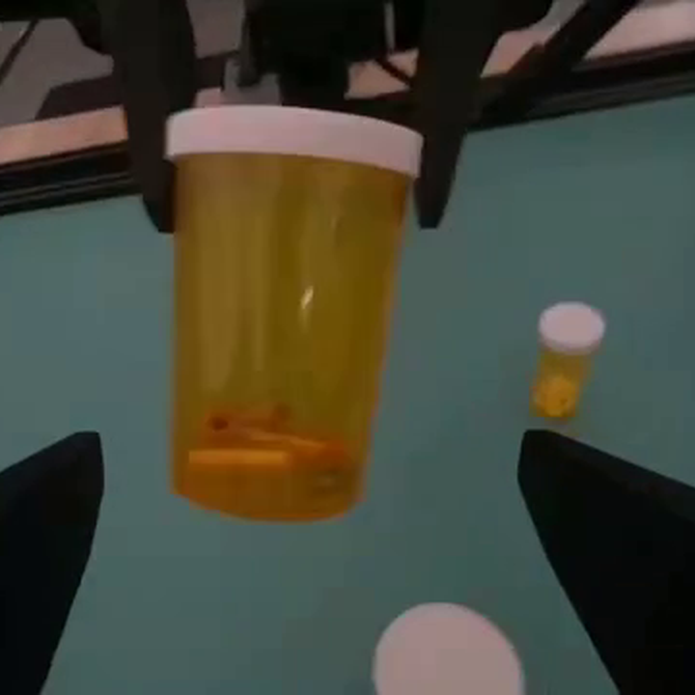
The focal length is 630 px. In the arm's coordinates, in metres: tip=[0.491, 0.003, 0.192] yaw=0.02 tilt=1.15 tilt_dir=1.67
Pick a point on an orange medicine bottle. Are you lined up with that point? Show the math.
Orange medicine bottle: at (286, 317)
Going straight down, the gripper lands at: (314, 462)
Error right in the picture ≈ -0.001 m
Error up in the picture ≈ 0.010 m
Picture right, in the arm's axes = (cos(yaw), sin(yaw)) = (cos(0.02), sin(0.02)) = (1.000, 0.020)
Picture up, in the arm's axes = (-sin(yaw), cos(yaw)) = (-0.020, 1.000)
Move = error right × picture right + error up × picture up = -0.001 × (1.000, 0.020) + 0.010 × (-0.020, 1.000) = (-0.001, 0.010) m
Target = tip + move = (0.491, 0.003) + (-0.001, 0.010) = (0.490, 0.013) m
Distance to move = √((-0.001)² + 0.010²) = 0.010 m
Lined up (within 0.02 m)? 0.010 < 0.02, so yes
